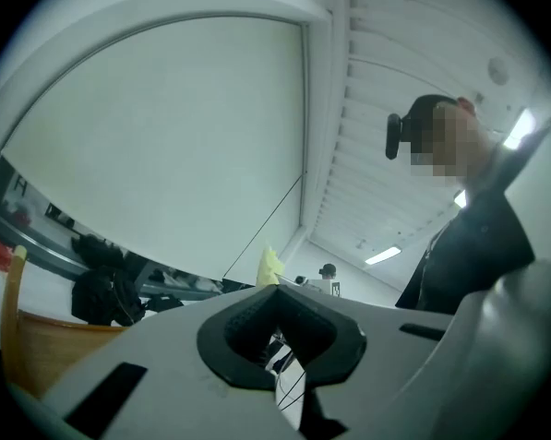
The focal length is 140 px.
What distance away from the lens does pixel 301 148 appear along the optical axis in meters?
1.655

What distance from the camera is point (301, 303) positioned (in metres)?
0.077

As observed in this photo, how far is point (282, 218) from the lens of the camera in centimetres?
216.4

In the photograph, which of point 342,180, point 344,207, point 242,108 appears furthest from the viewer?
point 344,207

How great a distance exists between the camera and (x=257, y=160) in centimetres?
106.3

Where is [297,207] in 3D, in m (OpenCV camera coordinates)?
(0.420, -0.245, 2.614)

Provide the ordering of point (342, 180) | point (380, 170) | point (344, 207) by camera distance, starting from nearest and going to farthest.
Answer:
point (380, 170), point (342, 180), point (344, 207)

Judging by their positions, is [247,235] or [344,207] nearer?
[247,235]

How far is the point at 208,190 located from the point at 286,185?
3.794ft

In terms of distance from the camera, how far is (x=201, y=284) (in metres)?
1.700

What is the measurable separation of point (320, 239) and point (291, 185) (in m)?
2.456

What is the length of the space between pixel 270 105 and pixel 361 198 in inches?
80.38

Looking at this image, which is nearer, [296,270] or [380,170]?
[380,170]

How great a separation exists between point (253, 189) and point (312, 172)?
1200mm

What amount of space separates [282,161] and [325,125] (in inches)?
26.10

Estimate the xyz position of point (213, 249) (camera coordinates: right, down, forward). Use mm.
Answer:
(-495, 238, 1050)

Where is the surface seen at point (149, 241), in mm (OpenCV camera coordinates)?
(-636, 110, 562)

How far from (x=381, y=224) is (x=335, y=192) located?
1.086m

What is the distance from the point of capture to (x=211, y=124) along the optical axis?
0.594 metres

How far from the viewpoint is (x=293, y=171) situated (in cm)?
177.6

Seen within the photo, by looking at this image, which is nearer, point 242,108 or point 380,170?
point 242,108

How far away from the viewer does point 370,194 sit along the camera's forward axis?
1986 millimetres

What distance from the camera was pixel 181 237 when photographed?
2.410ft
